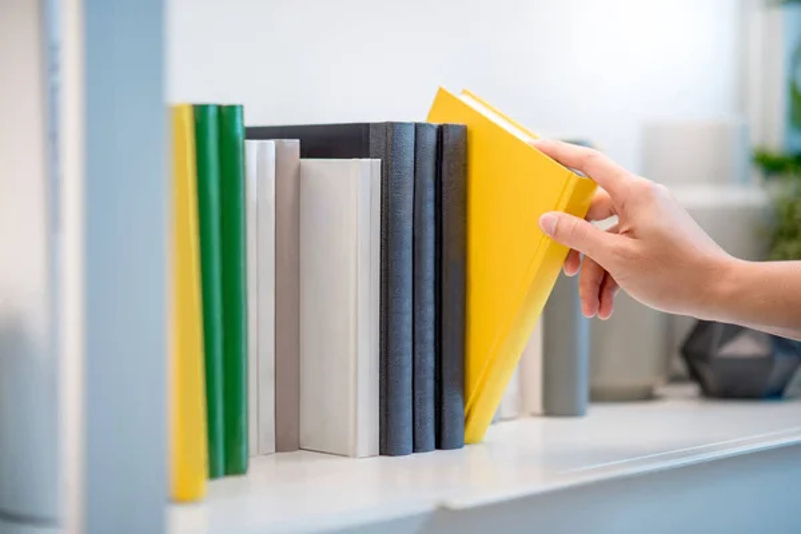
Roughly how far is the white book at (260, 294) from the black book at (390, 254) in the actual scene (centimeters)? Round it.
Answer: Approximately 9 cm.
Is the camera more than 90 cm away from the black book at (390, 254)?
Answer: Yes.
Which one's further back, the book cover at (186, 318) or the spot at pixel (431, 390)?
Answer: The spot at pixel (431, 390).
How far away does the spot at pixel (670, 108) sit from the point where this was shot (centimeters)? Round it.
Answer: Approximately 166 cm.
